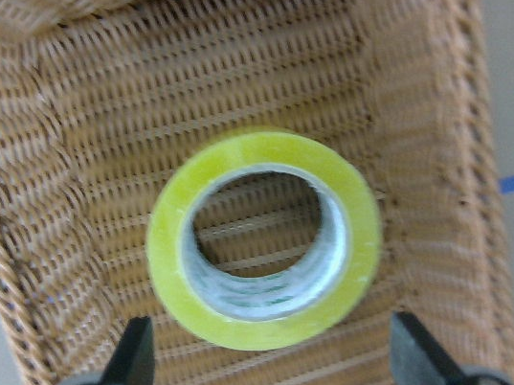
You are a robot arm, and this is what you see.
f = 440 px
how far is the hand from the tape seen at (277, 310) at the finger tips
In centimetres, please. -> 5.9 cm.
